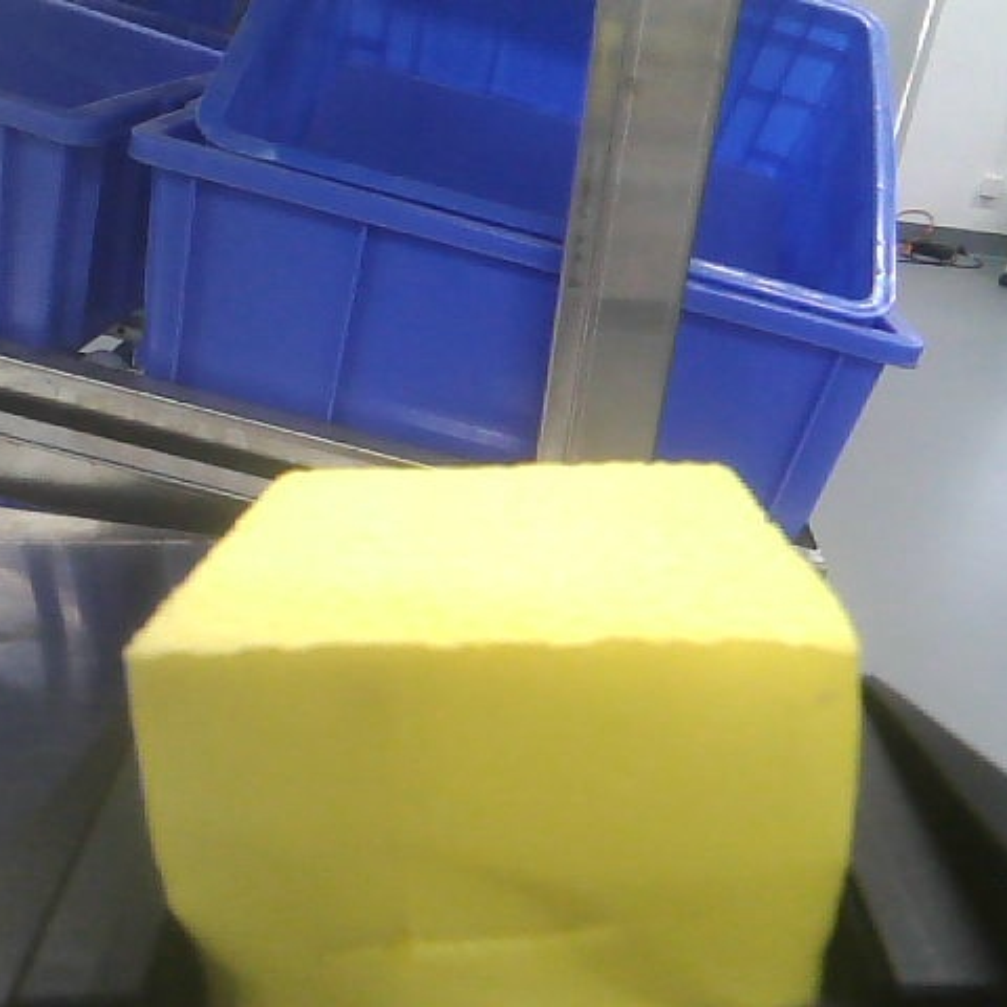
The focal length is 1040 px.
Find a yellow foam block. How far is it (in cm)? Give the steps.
Location: (506, 733)
Edges: (135, 734), (859, 734)
Size in the image = 859 − 135 = 724 px
Physical size ≈ 5.4 cm
Depth = focal length × physical size ÷ size in the image = 1040 × 5.4 ÷ 724 = 7.8 cm
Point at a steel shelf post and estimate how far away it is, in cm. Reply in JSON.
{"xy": [640, 208], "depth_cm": 50.7}
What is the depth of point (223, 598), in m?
0.081
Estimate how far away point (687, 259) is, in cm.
51.9
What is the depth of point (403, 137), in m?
0.811
